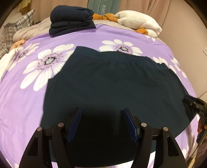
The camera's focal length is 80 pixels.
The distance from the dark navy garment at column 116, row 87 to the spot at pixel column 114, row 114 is 6.2 cm.
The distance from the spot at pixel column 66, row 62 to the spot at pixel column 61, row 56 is 8.6 cm.
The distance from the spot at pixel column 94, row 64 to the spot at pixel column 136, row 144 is 21.3 cm.
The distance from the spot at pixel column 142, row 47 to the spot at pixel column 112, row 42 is 21.2 cm.
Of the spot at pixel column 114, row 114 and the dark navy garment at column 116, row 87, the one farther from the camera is the dark navy garment at column 116, row 87.
